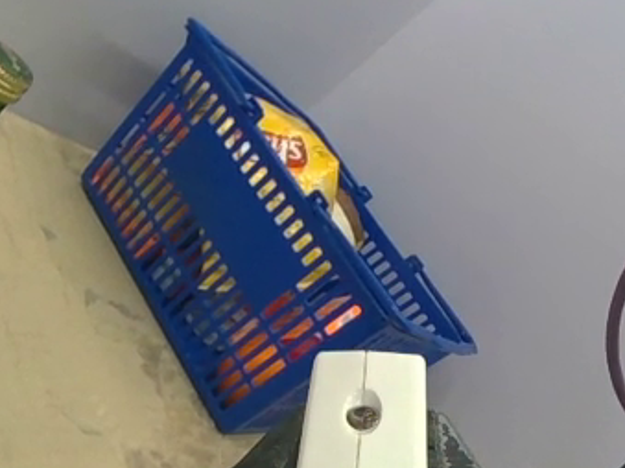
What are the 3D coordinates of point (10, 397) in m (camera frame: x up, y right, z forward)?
(-0.108, -0.197, 0.491)

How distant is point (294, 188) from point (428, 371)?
34.7 cm

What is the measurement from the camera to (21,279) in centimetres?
59.7

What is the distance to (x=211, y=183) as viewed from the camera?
0.711 m

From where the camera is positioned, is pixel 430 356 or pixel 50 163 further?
pixel 50 163

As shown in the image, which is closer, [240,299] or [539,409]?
[240,299]

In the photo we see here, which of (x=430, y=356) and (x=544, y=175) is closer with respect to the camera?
(x=430, y=356)

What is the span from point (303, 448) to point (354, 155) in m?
0.913

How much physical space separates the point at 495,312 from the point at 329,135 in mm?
353

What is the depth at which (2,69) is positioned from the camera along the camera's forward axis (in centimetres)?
36.0

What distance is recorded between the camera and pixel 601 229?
2.688 feet

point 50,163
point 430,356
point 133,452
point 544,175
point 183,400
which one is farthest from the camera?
point 544,175

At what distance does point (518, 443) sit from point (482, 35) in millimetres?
531

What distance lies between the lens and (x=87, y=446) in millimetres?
512

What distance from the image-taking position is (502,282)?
2.826 feet

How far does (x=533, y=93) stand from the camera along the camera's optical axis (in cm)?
90.3

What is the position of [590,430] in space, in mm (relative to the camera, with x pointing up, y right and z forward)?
(-223, 317, 772)

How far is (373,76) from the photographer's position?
1.025m

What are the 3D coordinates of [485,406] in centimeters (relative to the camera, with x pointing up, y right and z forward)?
(-20.8, 20.8, 83.5)

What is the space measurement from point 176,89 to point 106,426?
354 millimetres

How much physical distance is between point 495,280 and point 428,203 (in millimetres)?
139

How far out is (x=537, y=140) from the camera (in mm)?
885

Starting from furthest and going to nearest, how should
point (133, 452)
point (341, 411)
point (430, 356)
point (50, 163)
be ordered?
1. point (50, 163)
2. point (430, 356)
3. point (133, 452)
4. point (341, 411)
